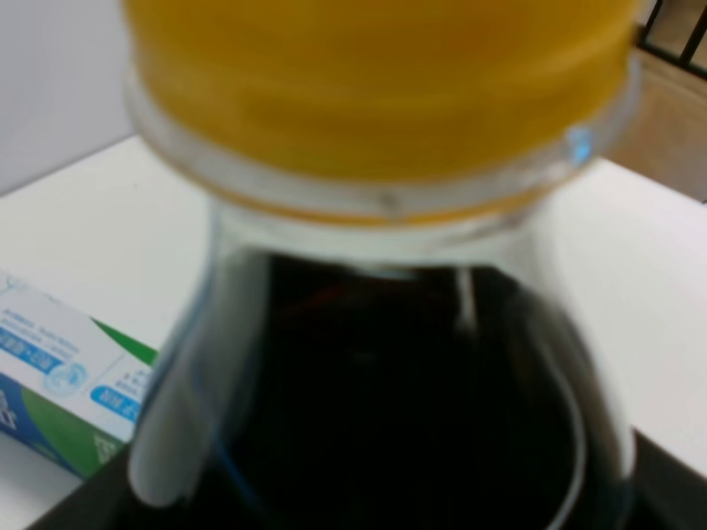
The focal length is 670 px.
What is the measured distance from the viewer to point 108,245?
0.39 m

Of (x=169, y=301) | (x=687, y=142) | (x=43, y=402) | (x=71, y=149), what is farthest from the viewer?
(x=687, y=142)

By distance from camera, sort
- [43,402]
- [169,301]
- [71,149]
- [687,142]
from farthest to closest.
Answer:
[687,142] > [71,149] > [169,301] > [43,402]

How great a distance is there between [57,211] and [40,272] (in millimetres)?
53

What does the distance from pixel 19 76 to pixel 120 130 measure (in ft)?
0.29

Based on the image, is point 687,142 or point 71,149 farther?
point 687,142

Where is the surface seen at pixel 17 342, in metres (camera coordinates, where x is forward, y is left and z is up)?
(0.260, 0.131, -0.029)

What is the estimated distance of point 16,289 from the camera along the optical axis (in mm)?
281

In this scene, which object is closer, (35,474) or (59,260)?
(35,474)

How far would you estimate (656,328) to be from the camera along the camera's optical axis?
41.1 centimetres

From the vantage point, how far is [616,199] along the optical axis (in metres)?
0.52

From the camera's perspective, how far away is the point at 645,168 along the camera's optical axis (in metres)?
1.50

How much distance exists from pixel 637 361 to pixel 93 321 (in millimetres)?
292

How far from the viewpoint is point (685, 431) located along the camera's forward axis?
0.35 meters

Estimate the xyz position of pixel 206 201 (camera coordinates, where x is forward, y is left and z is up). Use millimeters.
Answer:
(435, 99, 43)

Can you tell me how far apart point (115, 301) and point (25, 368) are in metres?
0.11

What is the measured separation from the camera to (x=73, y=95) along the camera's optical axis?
42.1 centimetres

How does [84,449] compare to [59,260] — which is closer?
[84,449]

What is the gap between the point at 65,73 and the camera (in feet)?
1.34

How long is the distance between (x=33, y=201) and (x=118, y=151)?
0.07 m

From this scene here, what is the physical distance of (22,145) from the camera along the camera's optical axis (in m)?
0.41

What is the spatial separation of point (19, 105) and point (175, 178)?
99 mm

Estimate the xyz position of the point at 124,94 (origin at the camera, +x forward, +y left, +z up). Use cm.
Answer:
(45.5, 15.7, 11.7)
